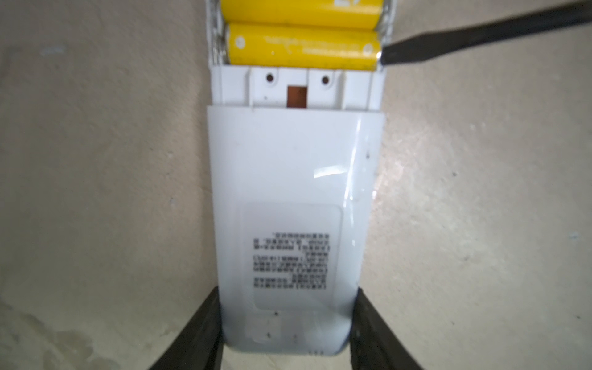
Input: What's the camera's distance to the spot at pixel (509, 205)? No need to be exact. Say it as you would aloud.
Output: eighty millimetres
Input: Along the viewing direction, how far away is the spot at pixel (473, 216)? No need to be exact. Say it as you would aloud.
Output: eighty-two millimetres
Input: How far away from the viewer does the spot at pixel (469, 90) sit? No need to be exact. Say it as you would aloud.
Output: sixty-nine millimetres
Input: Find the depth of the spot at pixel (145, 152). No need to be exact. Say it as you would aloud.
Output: seventy-seven millimetres
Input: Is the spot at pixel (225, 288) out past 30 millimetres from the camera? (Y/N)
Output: Y
